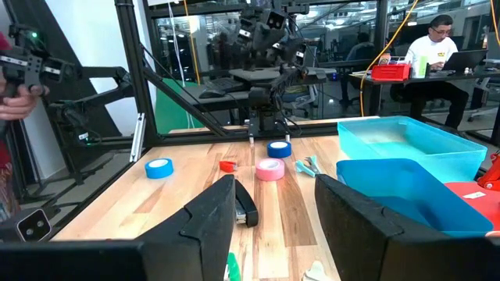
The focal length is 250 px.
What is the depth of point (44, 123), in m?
2.204
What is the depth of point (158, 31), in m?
3.403
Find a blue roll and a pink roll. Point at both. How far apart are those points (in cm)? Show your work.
Blue roll: at (158, 167), depth: about 56.0 cm
Pink roll: at (269, 172), depth: about 51.6 cm
Gap across the image: about 24.3 cm
Depth gap = 56.0 - 51.6 = 4.4 cm
Total distance = sqrt(gap across the image^2 + depth gap^2) = sqrt(24.3^2 + 4.4^2) = 24.7 cm
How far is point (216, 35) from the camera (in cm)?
346.1
